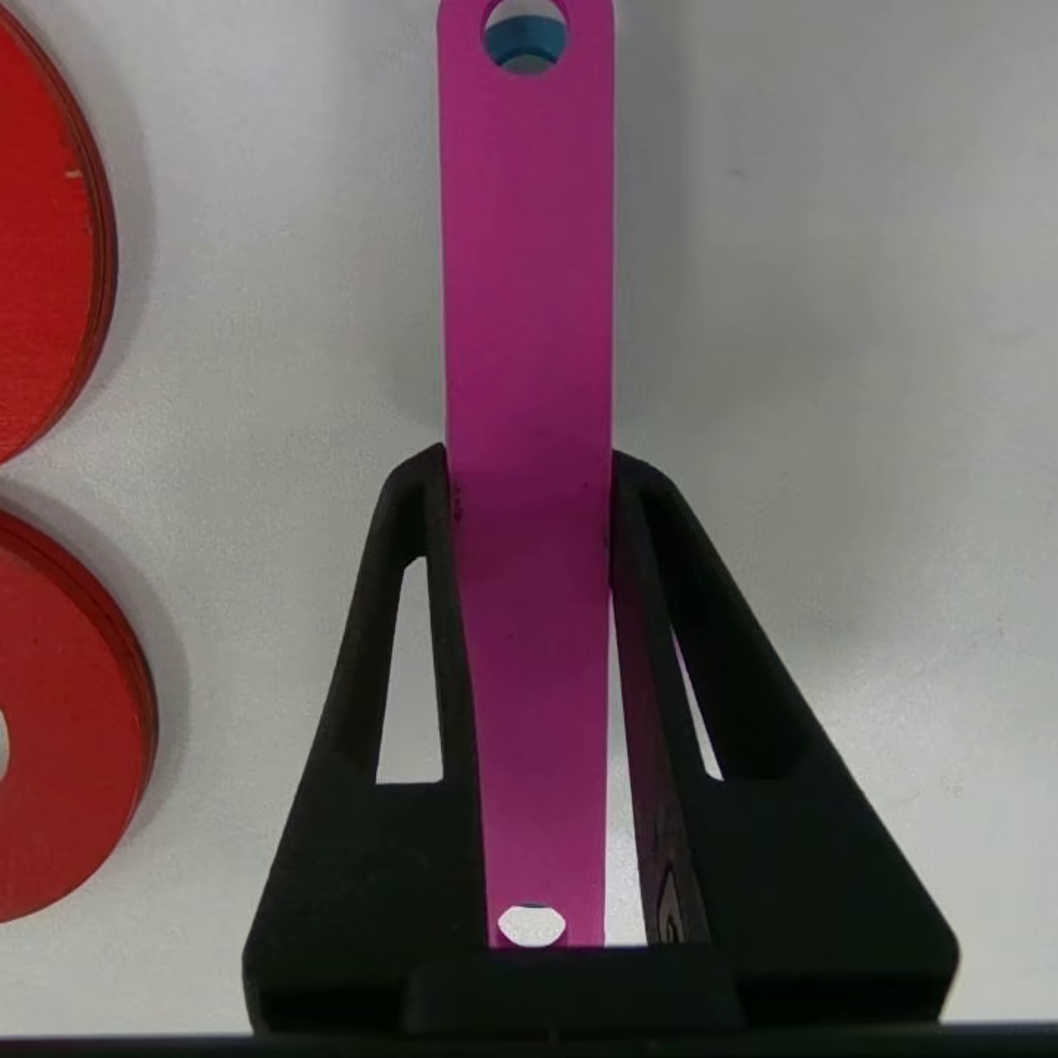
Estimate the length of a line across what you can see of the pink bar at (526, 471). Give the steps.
Physical size ≈ 10.2 cm
Edges: (526, 71), (526, 905)
Apparent size = 905 - 71 = 834 px
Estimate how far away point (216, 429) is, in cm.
13.3
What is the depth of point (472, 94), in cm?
9.9
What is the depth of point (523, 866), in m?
0.126
